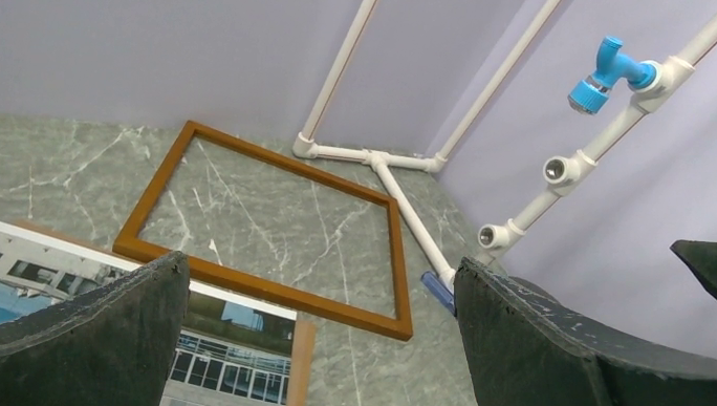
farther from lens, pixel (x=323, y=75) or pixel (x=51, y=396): Pixel (x=323, y=75).
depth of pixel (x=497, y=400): 4 in.
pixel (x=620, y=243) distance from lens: 33 in.
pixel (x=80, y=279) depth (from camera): 20 in.
